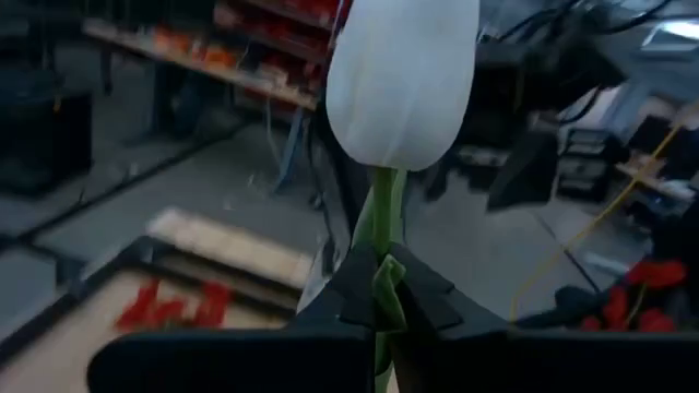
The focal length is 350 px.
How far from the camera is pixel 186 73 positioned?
2.95 meters

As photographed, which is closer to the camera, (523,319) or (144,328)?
(144,328)

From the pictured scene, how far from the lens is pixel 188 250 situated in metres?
0.61

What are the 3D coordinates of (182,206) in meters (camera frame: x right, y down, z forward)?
(-1.070, 0.044, 2.229)

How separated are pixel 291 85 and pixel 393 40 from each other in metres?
2.87

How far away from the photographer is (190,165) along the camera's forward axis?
2.74 m

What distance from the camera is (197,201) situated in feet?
7.63

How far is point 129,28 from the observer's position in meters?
2.74

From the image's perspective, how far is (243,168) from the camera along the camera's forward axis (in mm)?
2962

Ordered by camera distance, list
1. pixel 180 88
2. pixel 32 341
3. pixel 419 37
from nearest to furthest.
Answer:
pixel 419 37, pixel 32 341, pixel 180 88

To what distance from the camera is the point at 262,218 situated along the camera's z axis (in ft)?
7.83

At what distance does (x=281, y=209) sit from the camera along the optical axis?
256.6cm

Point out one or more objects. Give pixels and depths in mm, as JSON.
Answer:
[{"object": "leaf", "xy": [388, 286], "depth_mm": 82}, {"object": "white bloom", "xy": [402, 75], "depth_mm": 83}]

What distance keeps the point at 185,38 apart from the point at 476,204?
10.347ft

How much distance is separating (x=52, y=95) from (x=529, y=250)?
3552 millimetres

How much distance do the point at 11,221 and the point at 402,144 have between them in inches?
91.27

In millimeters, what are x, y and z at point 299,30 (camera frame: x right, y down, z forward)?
(-510, -1663, 3443)
